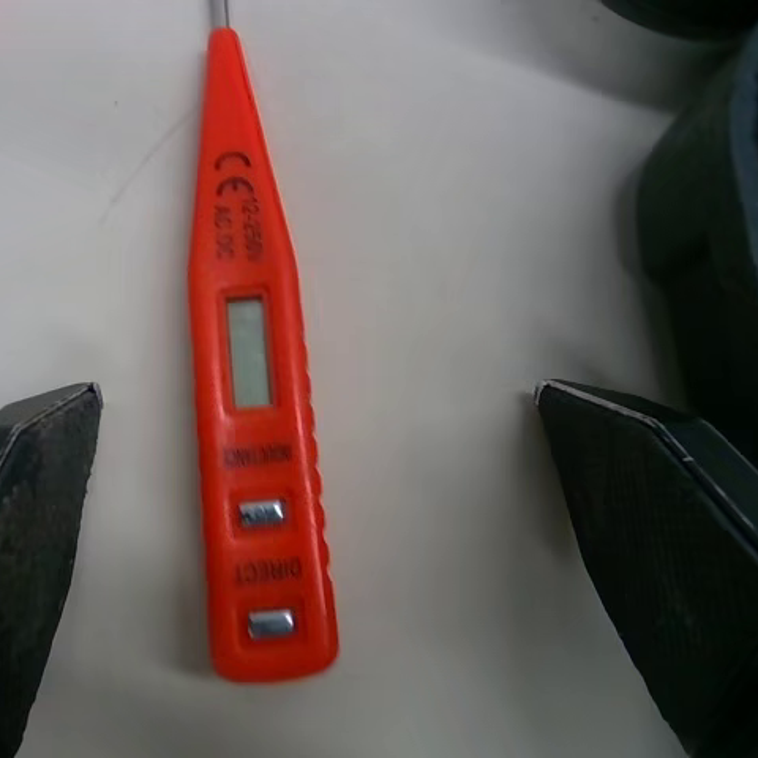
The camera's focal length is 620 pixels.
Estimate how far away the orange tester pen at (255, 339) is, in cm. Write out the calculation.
True size: about 1.7 cm
Endpoints: (193, 346), (303, 335)
Size in the image = sqrt((303 - 193)^2 + (346 - 335)^2) = 111 px
Distance from the camera = focal length * true size / size in the image = 620 * 1.7 / 111 = 9.5 cm
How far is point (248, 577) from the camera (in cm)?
8.6
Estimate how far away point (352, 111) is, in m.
0.11
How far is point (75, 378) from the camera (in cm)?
10.1
